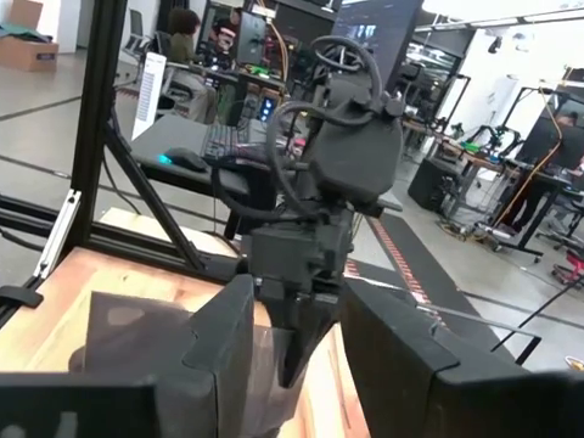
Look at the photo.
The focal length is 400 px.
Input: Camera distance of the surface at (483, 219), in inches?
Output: Depth: 164.4 in.
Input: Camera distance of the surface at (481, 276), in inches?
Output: Depth: 132.0 in.
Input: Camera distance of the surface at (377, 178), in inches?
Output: Depth: 11.0 in.
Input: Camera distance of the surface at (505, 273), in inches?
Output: Depth: 142.6 in.
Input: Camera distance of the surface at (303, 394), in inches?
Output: Depth: 22.3 in.
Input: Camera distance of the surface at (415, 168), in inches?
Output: Depth: 208.1 in.
